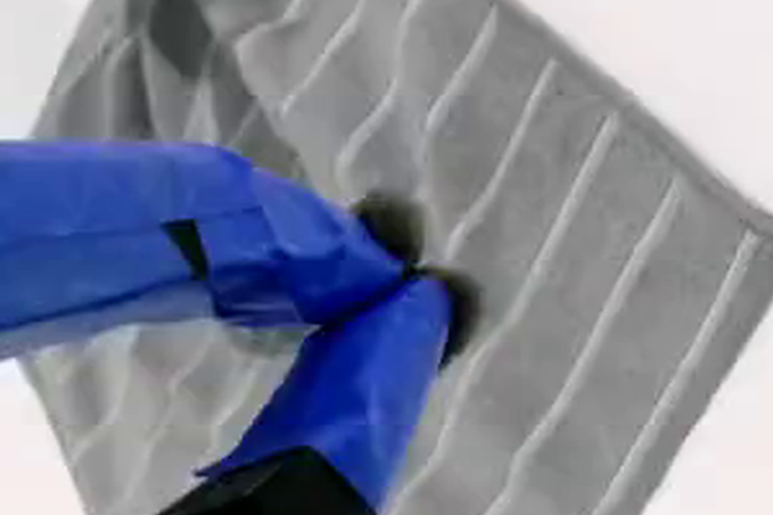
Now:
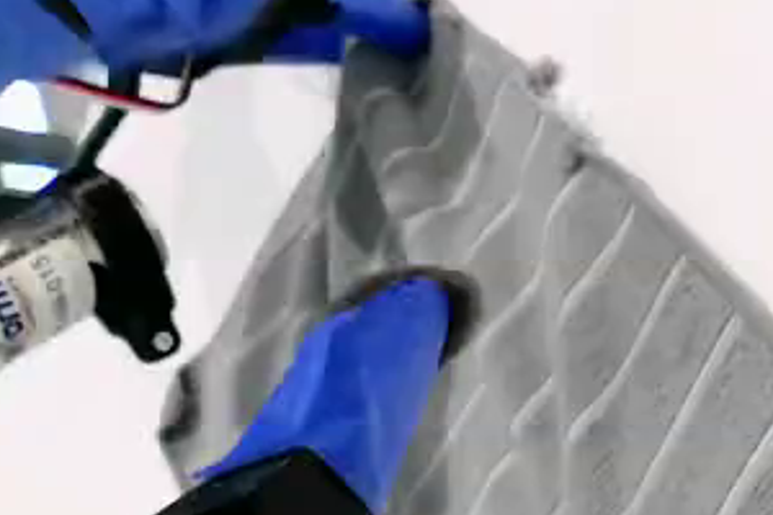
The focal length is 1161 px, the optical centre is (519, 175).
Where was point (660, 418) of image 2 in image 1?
[540, 216]
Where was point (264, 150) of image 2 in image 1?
out of view
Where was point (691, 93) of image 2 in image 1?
out of view
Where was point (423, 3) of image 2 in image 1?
out of view
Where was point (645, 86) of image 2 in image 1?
out of view
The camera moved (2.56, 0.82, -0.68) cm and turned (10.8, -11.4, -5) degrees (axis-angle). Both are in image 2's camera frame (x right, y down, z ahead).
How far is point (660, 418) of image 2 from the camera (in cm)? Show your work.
In image 1: (540, 216)
Lens distortion: small
Without the rotation = (540, 216) rotated by (-10.8, 11.4, 5) degrees = (765, 456)
Disparity in x = 765 - 660 = 105 px
Pixels from centre = 765 - 519 = 246 px
Depth = (focal length * move right - pixels from centre * move ahead) / disparity = (1161 * 2.56 - 246 * (-0.68)) / 105 = (2972.16 - (-167.28)) / 105 = 3139.44 / 105 = 29.9 cm
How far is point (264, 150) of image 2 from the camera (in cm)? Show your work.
In image 1: out of view, so can't triangulate
Depth by eye: about 55.3 cm
